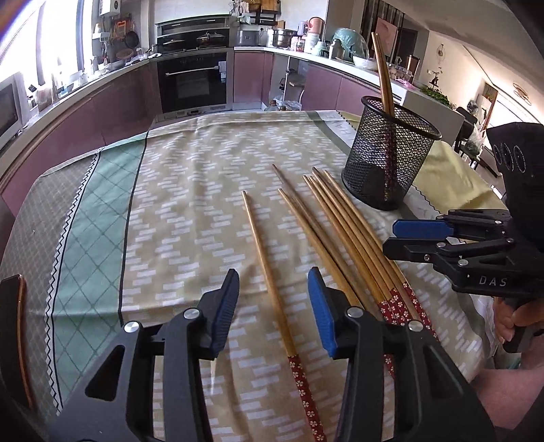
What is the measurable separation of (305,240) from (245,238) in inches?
1.90

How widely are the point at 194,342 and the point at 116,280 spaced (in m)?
0.111

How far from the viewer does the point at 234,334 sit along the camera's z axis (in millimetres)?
115

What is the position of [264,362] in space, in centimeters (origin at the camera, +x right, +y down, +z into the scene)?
(-0.5, 8.5, 10.5)

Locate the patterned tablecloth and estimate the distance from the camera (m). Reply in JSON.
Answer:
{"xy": [190, 190], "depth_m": 0.194}

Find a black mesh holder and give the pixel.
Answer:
(391, 153)

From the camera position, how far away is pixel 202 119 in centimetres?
29.0

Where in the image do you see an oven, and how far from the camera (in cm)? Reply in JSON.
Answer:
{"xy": [194, 82], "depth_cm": 178.6}

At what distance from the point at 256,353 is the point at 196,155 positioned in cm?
22.0

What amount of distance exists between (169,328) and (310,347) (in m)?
0.089

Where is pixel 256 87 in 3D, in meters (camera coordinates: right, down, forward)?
(-0.201, -1.546, 2.078)

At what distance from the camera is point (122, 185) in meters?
0.193

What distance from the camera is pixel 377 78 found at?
627 millimetres

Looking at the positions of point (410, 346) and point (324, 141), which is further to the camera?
point (324, 141)

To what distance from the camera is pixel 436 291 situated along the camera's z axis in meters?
0.141

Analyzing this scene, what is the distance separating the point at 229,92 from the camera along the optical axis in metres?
2.021

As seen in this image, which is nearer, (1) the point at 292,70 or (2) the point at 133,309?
(2) the point at 133,309

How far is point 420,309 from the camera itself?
0.417ft

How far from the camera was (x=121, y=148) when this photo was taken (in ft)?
0.792

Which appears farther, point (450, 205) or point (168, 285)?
point (450, 205)
